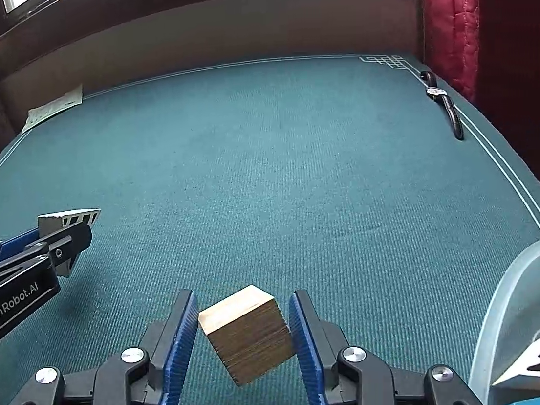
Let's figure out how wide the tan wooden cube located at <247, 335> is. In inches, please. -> approximately 1.1 inches
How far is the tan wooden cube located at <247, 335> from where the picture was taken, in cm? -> approximately 10.5 centimeters
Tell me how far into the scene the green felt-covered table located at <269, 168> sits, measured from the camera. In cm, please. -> approximately 25.6 centimeters
